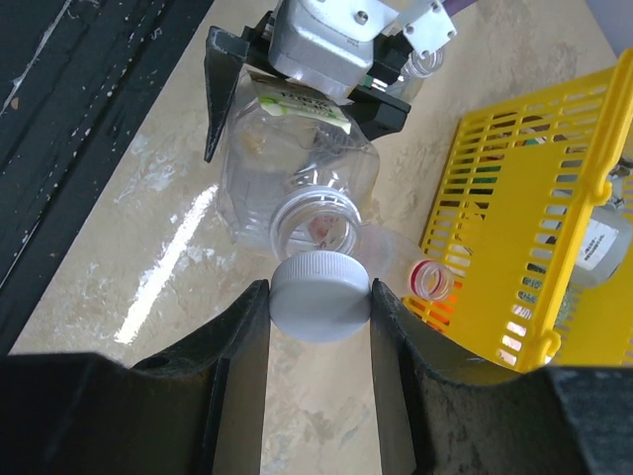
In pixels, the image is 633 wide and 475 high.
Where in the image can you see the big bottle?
(298, 188)

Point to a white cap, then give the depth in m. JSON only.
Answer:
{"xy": [318, 295], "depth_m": 0.140}

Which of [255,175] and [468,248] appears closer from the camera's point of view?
[255,175]

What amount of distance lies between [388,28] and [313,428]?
0.52 meters

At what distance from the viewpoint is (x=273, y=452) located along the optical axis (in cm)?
52.6

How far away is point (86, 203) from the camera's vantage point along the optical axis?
376 mm

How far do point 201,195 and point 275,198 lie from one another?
25.8 centimetres

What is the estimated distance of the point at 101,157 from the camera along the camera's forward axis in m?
0.37

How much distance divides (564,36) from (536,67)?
85mm

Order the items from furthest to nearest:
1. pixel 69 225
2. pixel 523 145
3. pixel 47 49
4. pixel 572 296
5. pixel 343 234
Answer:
pixel 572 296, pixel 523 145, pixel 69 225, pixel 47 49, pixel 343 234

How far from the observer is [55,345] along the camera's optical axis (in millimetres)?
383

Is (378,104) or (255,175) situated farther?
(378,104)

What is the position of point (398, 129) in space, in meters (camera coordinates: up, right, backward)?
(0.072, 0.047, -0.246)

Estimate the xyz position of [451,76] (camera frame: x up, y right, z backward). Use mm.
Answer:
(238, 182, -552)

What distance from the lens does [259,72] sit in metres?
0.23

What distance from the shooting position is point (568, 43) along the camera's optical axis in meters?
0.65

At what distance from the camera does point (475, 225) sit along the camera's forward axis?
48.4 cm

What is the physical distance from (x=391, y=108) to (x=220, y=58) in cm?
10.3

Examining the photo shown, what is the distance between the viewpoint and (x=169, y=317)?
0.43 metres
